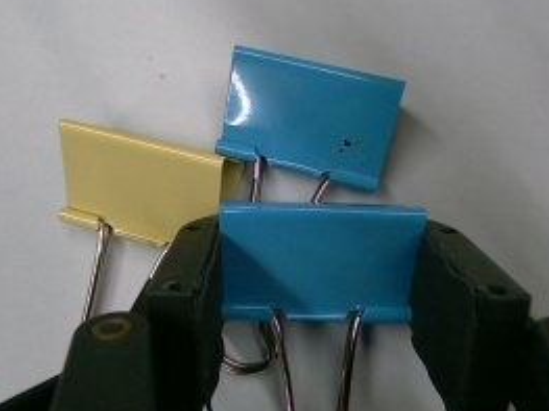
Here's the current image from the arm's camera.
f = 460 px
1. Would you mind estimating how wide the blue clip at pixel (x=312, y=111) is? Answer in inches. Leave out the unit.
1.0
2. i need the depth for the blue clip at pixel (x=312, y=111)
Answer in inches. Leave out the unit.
4.2
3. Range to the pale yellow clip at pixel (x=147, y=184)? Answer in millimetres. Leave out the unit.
106
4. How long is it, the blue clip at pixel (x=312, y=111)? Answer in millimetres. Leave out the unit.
39
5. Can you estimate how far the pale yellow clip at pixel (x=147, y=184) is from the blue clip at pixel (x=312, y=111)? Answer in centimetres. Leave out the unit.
4.2
